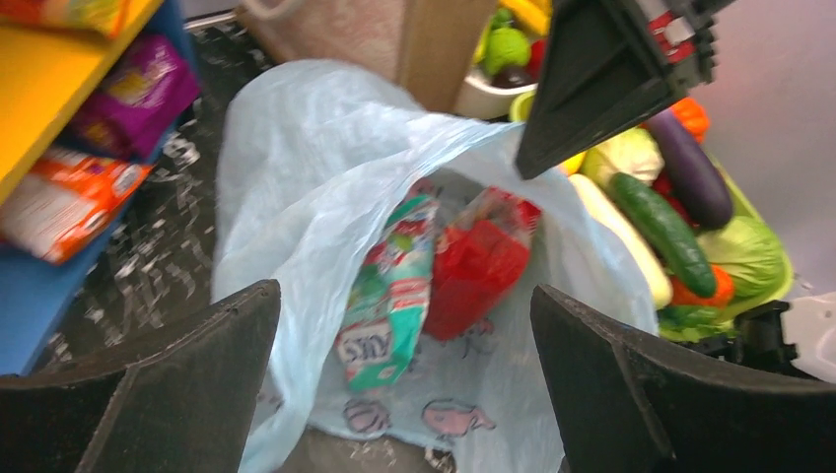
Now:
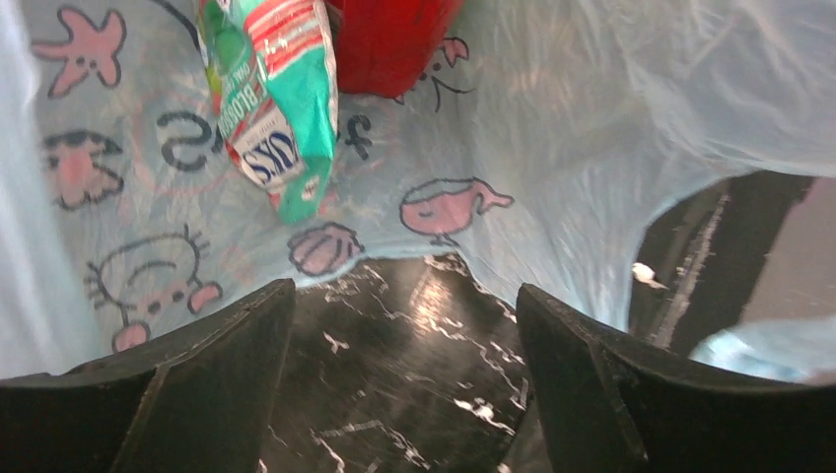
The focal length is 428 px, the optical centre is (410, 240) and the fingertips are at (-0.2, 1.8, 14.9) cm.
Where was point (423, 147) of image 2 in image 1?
[449, 377]
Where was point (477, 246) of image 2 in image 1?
[466, 449]
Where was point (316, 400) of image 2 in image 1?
out of view
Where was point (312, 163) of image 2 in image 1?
[397, 358]
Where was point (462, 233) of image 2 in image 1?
[459, 438]
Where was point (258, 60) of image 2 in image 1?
[391, 301]
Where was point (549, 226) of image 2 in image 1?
[513, 449]
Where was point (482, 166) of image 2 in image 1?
[482, 400]
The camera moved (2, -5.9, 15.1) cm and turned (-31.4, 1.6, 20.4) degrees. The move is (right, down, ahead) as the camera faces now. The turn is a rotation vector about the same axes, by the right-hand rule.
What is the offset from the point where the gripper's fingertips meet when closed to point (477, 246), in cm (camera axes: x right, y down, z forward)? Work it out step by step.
Same point in image 1: (466, 449)
Lens distortion: small
With the camera's turn undone = (466, 449) rotated by (31.4, -1.6, -20.4) degrees = (473, 177)
Parallax in y = 177 − 246 = -69 px
Pixels from centre = 177 − 240 = -63 px
Depth = (focal length × move down − pixels from centre × move ahead) / parallax = (428 × (-5.9) − (-63) × 15.1) / (-69) = (-2525.2 − (-951.3)) / (-69) = -1573.9 / (-69) = 22.8 cm
Right of the camera = (x − centre x) × depth / focal length = (477 − 410) × 22.8 / 428 = 3.6 cm
Down from the camera = (y − centre y) × depth / focal length = (246 − 240) × 22.8 / 428 = 0.3 cm
Offset = (right, down, depth) − fingertips = (3.6, 0.3, 22.8) − (-0.2, 1.8, 14.9) = (3.8, -1.5, 7.9) cm
If I closed now, would that point be between the fingertips? no
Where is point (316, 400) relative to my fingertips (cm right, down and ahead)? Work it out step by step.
Same point in image 1: out of view, so can't triangulate
Depth ≈ 26.0 cm
Right of the camera = (x − centre x) × depth / focal length = (316 − 410) × 26.0 / 428 = -5.7 cm
Down from the camera = (y − centre y) × depth / focal length = (400 − 240) × 26.0 / 428 = 9.7 cm
Offset = (right, down, depth) − fingertips = (-5.7, 9.7, 26.0) − (-0.2, 1.8, 14.9) = (-5.5, 7.9, 11.1) cm
If I closed now, would that point be between the fingertips? no
